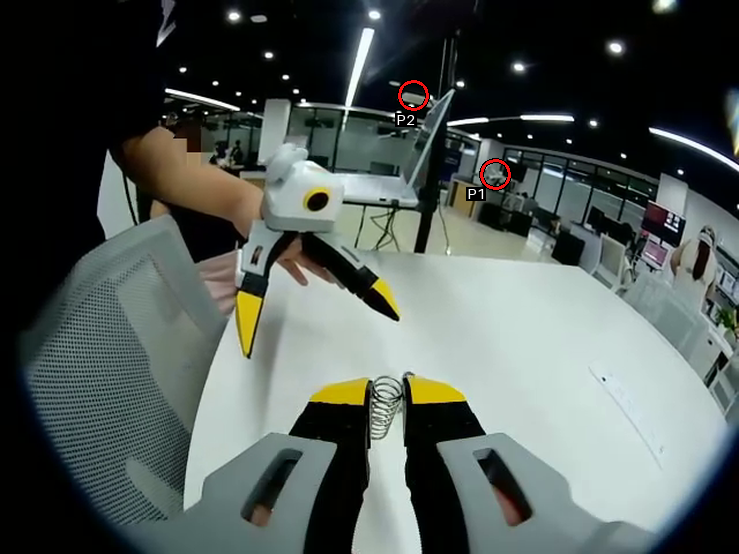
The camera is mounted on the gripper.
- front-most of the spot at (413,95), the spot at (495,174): spot at (413,95)
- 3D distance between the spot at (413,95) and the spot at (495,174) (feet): 8.4
